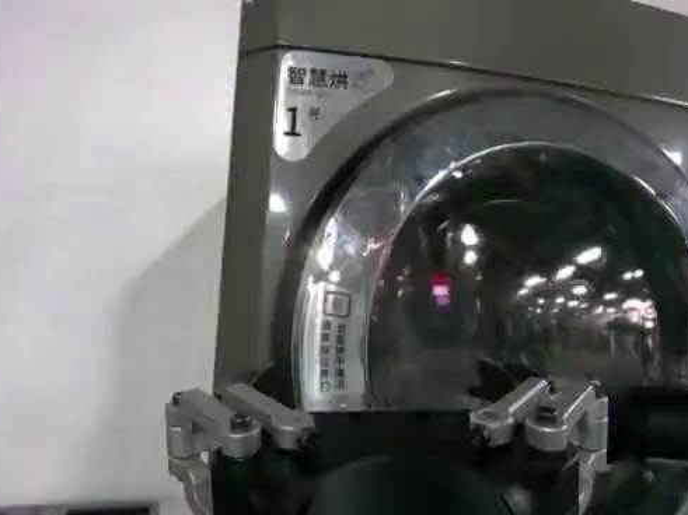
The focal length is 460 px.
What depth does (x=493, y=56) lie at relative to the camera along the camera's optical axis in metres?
0.552

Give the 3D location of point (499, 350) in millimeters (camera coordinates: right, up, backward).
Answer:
(188, -112, -549)

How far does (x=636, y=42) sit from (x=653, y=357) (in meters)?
0.418

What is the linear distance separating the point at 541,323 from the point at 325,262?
28.4cm

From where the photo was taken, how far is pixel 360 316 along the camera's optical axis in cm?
47.3

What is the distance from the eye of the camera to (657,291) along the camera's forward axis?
558 mm

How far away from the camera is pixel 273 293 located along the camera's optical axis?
0.480 metres

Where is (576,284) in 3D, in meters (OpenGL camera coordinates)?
(0.291, -0.034, -0.565)

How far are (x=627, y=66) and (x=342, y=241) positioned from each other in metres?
0.460

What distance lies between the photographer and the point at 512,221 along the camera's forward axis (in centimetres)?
56.0

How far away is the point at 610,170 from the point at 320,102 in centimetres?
34.8

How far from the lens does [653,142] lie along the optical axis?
58.8cm

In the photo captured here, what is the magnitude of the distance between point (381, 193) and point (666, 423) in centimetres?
31.8

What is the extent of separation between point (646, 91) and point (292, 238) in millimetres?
511

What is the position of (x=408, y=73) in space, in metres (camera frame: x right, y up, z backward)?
(0.074, 0.209, -0.525)

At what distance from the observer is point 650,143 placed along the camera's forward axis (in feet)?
1.811

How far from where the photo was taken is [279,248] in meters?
0.484

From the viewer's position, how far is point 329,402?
0.453 metres
